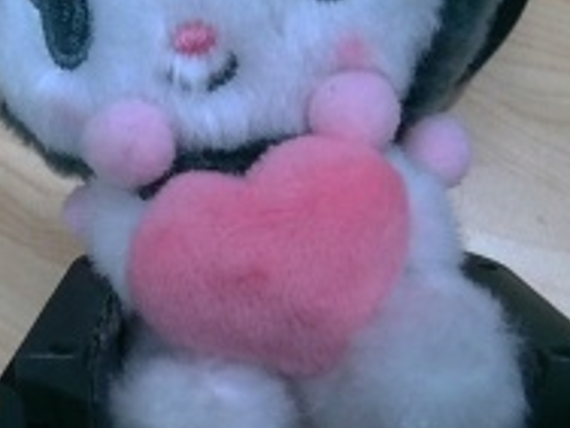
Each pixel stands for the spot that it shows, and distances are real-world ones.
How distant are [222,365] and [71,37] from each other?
1.63 inches

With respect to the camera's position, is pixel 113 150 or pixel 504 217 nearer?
pixel 113 150

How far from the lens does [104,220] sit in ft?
0.279

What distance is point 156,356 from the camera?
77 millimetres

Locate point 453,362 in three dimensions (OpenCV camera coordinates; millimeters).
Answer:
(18, 16, 70)

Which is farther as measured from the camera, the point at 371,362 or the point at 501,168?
the point at 501,168

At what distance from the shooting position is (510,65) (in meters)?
0.228

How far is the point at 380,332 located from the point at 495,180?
0.156 meters

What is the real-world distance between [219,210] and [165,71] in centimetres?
1.8

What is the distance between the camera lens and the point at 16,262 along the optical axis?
19.2 centimetres

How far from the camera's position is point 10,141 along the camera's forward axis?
203 millimetres

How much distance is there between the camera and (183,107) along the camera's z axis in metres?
0.077

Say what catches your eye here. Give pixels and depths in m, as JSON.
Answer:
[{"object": "plush toy", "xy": [271, 195], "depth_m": 0.071}]

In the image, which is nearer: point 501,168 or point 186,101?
point 186,101

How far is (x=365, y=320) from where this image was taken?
71 mm

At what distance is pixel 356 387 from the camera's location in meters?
0.071

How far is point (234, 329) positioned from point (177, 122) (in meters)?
0.025

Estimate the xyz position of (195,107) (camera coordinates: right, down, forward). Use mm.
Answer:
(-11, -12, 77)
